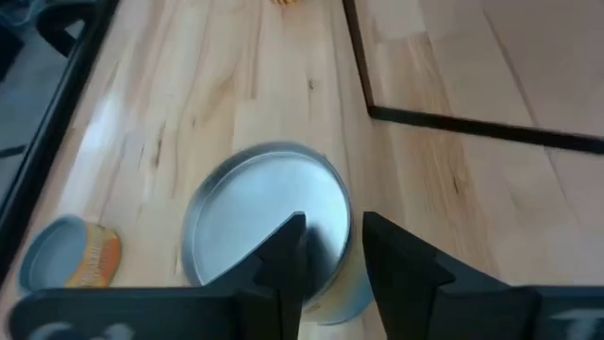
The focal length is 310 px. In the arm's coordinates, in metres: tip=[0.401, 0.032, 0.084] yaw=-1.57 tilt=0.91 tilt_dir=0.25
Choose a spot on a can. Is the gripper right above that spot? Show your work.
Can: pixel (267, 224)
Where the gripper would land: (333, 226)
Error right in the picture ≈ -0.024 m
Error up in the picture ≈ 0.003 m
Picture right, in the arm's axes = (cos(yaw), sin(yaw)) = (cos(-1.57), sin(-1.57)) = (0.001, -1.000)
Picture up, in the arm's axes = (-sin(yaw), cos(yaw)) = (1.000, 0.001)
Move = error right × picture right + error up × picture up = -0.024 × (0.001, -1.000) + 0.003 × (1.000, 0.001) = (0.003, 0.024) m
Target = tip + move = (0.401, 0.032) + (0.003, 0.024) = (0.404, 0.056) m
Distance to move = √(0.003² + 0.024²) = 0.024 m
Lined up (within 0.02 m)? 0.024 ≥ 0.02, so no
